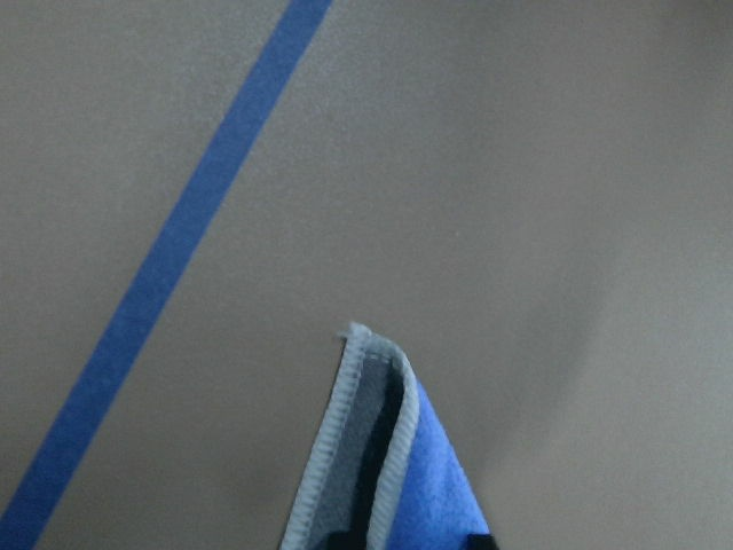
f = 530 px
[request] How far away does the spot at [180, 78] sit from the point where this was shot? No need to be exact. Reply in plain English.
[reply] It's 14 centimetres away.
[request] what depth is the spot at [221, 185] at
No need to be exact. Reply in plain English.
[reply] The depth is 15 centimetres.
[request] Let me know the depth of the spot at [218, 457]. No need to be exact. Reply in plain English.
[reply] Looks like 15 centimetres.
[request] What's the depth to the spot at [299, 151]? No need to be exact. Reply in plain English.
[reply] About 15 centimetres.
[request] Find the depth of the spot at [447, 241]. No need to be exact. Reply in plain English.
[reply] It's roughly 17 centimetres from the lens.
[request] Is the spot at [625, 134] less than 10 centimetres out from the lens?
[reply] no
